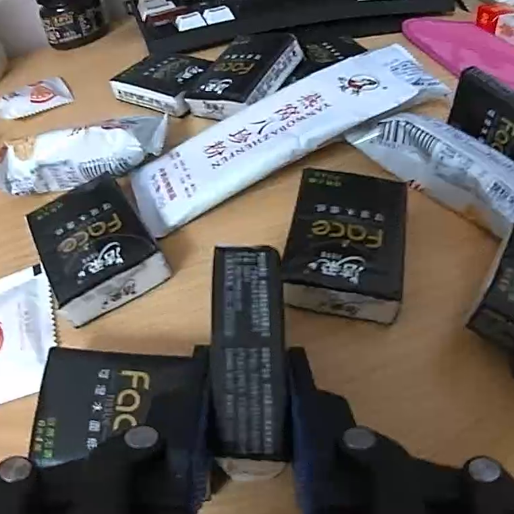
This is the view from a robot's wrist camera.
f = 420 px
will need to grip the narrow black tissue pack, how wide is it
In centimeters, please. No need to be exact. Around 2 centimeters
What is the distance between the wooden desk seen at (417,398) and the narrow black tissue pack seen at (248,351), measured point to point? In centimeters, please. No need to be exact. Around 7 centimeters
